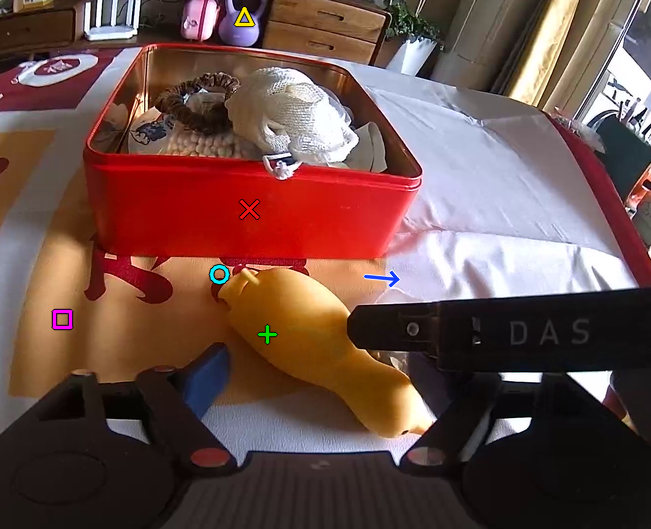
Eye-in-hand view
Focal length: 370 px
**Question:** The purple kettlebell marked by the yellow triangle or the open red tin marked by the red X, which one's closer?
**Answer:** the open red tin

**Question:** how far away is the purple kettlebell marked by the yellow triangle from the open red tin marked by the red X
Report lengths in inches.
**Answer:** 58.7 inches

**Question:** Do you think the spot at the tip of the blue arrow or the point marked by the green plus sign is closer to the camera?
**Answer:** the point marked by the green plus sign

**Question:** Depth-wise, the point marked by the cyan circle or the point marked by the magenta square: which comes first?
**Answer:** the point marked by the magenta square

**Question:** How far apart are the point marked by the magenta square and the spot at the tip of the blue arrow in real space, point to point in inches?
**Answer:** 7.6 inches

